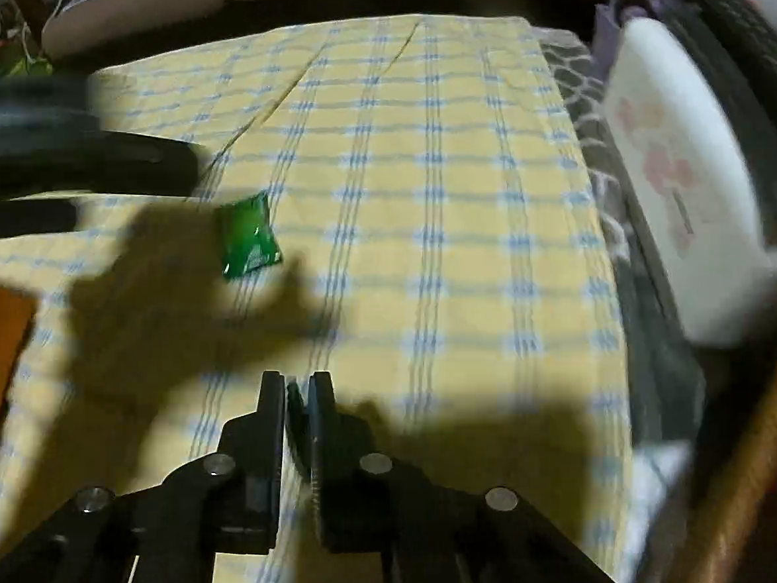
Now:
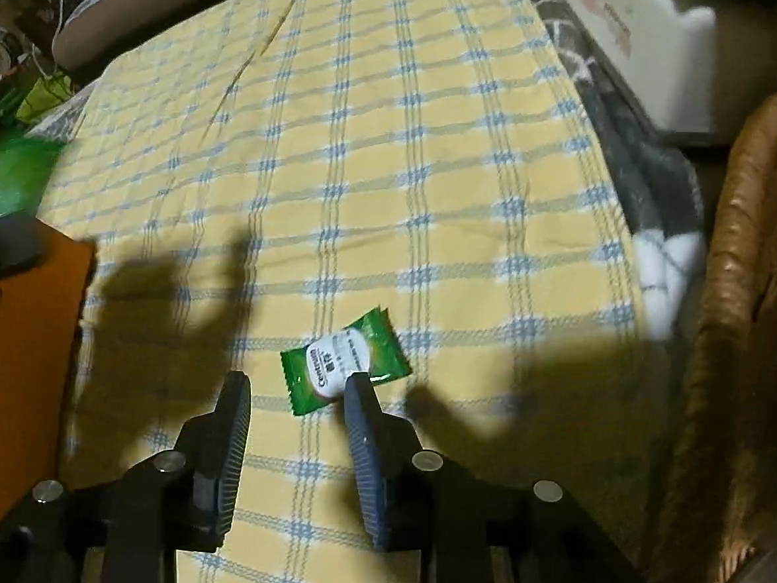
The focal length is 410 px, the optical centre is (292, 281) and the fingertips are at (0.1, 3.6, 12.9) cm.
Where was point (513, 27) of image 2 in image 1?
[555, 170]
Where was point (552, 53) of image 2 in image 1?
[593, 214]
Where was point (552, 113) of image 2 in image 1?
[583, 293]
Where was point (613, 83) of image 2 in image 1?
[647, 264]
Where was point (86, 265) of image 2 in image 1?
[22, 325]
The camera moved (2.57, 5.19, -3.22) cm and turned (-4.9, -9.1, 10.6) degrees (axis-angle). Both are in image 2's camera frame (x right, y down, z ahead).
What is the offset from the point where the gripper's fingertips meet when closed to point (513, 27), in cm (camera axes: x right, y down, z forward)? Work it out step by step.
Match in image 1: (555, 170)
Lens distortion: too large to triangulate
Depth ≈ 19.8 cm
Right of the camera ≈ 14.2 cm
Down from the camera ≈ -16.4 cm
Offset = (right, down, depth) - fingertips = (14.2, -16.4, 19.8) - (0.1, 3.6, 12.9) = (14.1, -20.0, 6.9) cm
Between the fingers? no
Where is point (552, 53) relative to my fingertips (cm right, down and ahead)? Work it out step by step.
Match in image 1: (593, 214)
Lens distortion: significant, but it mostly cancels in the depth
Without the rotation = (593, 214) rotated by (4.9, 9.1, -10.6) degrees = (692, 94)
Parallax in x = 692 - 552 = 140 px
Pixels from centre = 692 - 292 = 400 px
Depth = (focal length · move right - pixels from centre · move ahead) / parallax = (410 · 2.57 - 400 · (-3.22)) / 140 = (1053.7 - (-1288)) / 140 = 2341.7 / 140 = 16.7 cm
Right of the camera ≈ 14.4 cm
Down from the camera ≈ -12.7 cm
Offset = (right, down, depth) - fingertips = (14.4, -12.7, 16.7) - (0.1, 3.6, 12.9) = (14.3, -16.3, 3.8) cm
Between the fingers? no
